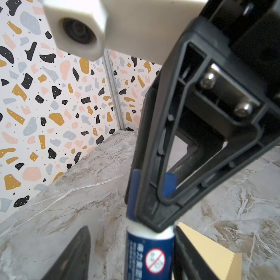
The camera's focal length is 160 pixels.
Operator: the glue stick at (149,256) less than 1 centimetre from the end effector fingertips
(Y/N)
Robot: N
